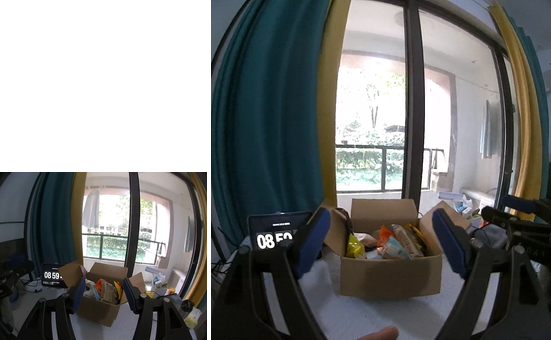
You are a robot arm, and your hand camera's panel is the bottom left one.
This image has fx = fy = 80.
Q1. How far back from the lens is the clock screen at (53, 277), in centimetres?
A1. The clock screen at (53, 277) sits about 52.8 cm away.

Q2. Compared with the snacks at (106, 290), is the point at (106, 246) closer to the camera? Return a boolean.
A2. False

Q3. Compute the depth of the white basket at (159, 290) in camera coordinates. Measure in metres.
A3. Depth: 0.410 m.

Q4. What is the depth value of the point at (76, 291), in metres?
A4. I'd say 0.084 m.

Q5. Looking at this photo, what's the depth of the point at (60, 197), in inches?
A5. Depth: 16.1 in.

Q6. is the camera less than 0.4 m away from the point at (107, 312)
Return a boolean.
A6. True

